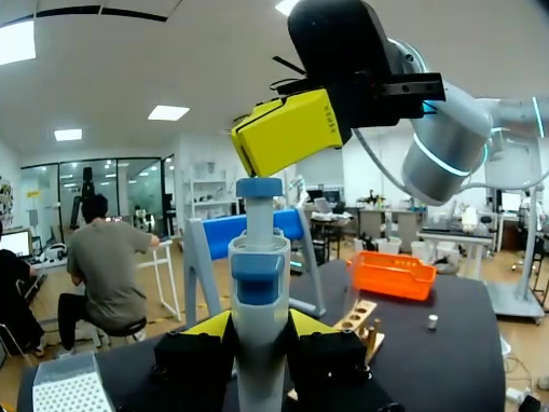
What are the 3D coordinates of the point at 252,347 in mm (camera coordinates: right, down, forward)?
(-9, 63, 88)

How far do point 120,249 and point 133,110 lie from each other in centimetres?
295.2

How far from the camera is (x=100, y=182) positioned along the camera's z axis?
4400 mm

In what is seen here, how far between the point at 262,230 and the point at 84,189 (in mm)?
3169

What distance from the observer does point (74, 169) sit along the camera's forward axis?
3.90m

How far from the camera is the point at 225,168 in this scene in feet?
17.45

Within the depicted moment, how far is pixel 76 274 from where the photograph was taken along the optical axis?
97.5 cm

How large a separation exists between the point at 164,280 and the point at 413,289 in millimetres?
3046

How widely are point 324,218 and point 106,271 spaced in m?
2.19

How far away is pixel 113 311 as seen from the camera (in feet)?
3.09

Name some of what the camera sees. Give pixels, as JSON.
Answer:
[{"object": "white tip box", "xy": [70, 394]}]

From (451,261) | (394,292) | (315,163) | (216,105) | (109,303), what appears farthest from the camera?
(315,163)

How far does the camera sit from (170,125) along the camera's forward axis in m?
4.04

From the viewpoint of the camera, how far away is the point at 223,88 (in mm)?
2896

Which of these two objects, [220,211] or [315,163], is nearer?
[220,211]

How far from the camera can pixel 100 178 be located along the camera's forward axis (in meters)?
4.40

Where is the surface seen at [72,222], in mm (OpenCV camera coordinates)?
(-2499, 138, 2030)

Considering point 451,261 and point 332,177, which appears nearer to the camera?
point 451,261
